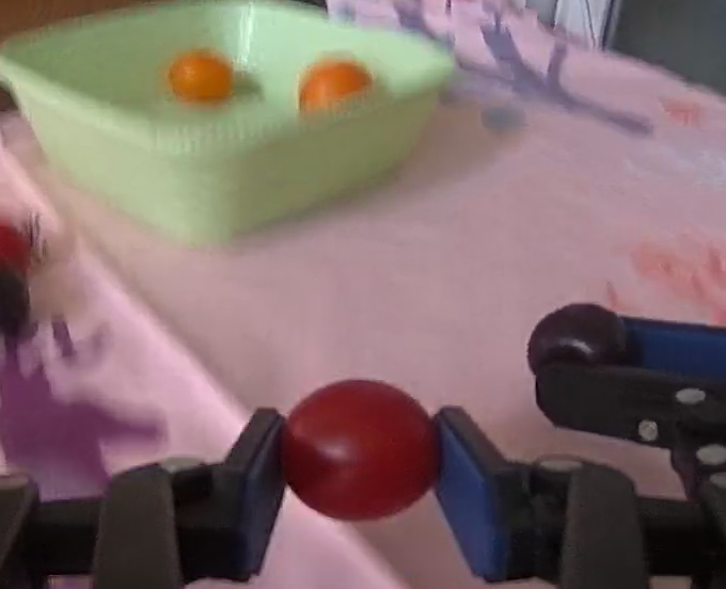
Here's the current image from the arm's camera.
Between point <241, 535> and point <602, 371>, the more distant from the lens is point <602, 371>.
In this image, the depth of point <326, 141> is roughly 0.294 m.
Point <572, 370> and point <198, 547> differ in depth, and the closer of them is point <198, 547>.
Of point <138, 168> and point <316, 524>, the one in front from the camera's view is point <316, 524>.
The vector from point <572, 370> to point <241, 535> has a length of 0.115 m.
